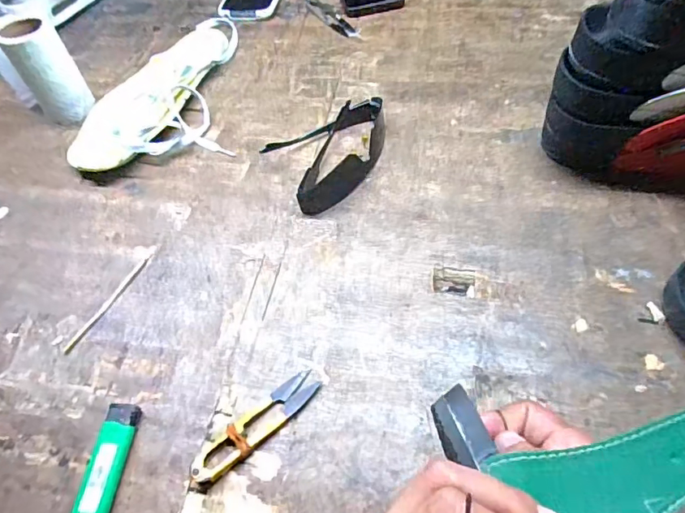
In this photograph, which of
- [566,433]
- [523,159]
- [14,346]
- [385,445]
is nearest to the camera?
[566,433]

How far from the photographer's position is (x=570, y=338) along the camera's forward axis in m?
0.354

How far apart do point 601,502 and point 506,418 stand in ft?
0.254

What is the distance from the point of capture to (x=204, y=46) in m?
0.576

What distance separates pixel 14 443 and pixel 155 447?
106 millimetres

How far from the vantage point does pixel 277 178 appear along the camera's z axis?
476 millimetres

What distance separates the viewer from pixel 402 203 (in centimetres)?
44.3

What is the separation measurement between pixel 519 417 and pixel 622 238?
20.6cm

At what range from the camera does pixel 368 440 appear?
1.085ft

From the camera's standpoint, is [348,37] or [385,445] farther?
[348,37]

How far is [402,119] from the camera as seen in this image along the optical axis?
50.6cm

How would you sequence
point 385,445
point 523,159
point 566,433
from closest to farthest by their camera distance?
1. point 566,433
2. point 385,445
3. point 523,159

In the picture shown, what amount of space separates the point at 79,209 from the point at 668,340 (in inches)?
20.29

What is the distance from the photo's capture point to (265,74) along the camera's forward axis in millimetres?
570

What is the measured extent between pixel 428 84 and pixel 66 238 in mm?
400

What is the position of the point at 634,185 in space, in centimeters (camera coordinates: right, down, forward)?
(24.9, -6.1, 41.7)

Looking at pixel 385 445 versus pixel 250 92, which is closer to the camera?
pixel 385 445

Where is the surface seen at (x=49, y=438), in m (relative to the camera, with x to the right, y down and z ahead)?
(-0.211, 0.131, 0.351)

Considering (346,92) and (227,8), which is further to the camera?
(227,8)

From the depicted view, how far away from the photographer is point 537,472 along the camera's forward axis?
212 millimetres

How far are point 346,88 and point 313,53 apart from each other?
0.081 metres

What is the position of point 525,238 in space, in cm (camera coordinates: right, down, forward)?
(15.3, -1.5, 40.9)

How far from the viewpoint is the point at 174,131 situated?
1.658 feet
